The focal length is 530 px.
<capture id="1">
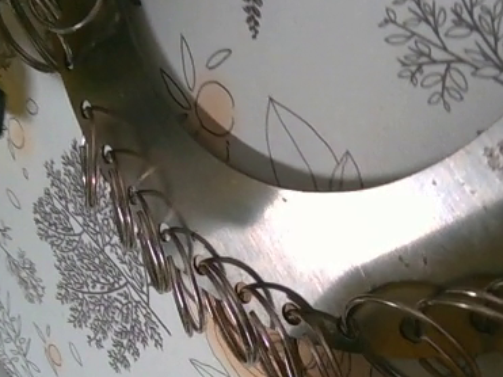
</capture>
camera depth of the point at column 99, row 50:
4.8 inches
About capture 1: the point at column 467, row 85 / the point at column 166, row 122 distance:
2.5 inches
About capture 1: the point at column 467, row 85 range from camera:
2.8 inches
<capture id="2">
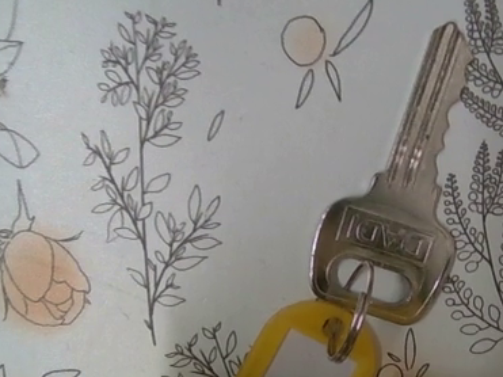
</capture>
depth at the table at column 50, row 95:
3.9 inches
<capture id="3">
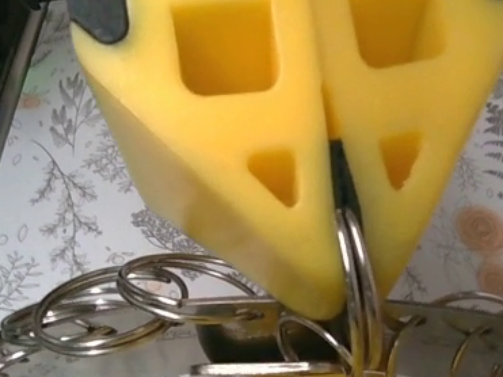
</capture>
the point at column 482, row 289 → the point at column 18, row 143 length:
12.4 inches
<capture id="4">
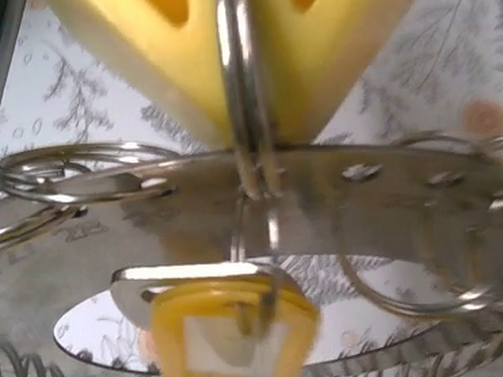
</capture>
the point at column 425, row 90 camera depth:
14.6 inches
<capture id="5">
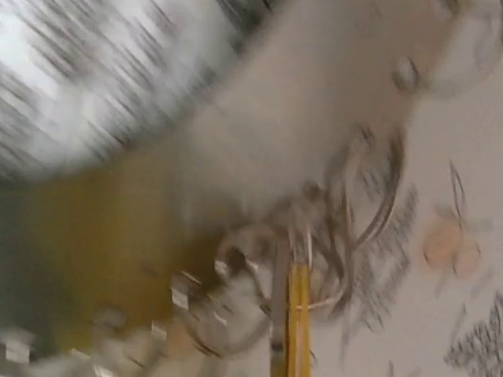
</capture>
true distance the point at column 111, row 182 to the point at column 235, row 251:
1.0 inches
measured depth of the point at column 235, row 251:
3.6 inches
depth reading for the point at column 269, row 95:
3.2 inches
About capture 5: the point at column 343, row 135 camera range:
3.5 inches
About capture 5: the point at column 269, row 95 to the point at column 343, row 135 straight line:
0.6 inches
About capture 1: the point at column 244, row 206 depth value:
4.0 inches
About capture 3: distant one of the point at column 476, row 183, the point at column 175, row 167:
the point at column 476, row 183
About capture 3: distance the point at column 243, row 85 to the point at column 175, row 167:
0.6 inches
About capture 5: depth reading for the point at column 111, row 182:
3.0 inches
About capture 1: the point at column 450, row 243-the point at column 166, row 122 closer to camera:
the point at column 450, row 243
